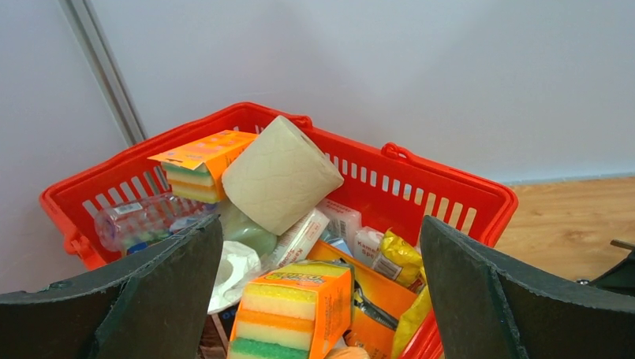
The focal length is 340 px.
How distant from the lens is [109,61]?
0.582 meters

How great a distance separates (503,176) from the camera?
0.728 meters

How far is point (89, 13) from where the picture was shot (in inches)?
21.26

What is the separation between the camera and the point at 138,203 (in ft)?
1.422

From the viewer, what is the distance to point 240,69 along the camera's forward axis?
60.6 centimetres

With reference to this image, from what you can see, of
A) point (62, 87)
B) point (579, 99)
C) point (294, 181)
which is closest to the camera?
point (294, 181)

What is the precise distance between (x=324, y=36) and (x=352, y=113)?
0.149m

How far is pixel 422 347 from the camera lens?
216 mm

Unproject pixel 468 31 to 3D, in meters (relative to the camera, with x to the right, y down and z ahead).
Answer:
(0.253, -0.248, 0.565)

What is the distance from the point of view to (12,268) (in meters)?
0.398

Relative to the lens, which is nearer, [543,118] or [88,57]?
[88,57]

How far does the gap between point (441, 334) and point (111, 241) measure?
16.18 inches

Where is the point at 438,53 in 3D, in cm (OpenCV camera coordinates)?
(20.9, -21.9, 58.5)

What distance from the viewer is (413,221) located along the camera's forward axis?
425 mm

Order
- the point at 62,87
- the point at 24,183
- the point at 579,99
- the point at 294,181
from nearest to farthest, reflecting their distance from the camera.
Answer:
the point at 294,181 < the point at 24,183 < the point at 62,87 < the point at 579,99

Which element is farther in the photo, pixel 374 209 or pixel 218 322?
pixel 374 209

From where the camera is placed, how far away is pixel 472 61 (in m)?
0.593

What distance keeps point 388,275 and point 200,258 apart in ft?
1.068

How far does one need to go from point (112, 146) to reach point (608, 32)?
87.5cm

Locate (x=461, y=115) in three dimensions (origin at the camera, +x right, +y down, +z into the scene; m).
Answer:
(0.277, -0.124, 0.650)

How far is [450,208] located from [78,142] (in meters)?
0.543

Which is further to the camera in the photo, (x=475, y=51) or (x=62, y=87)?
(x=475, y=51)

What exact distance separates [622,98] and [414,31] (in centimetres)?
43.1
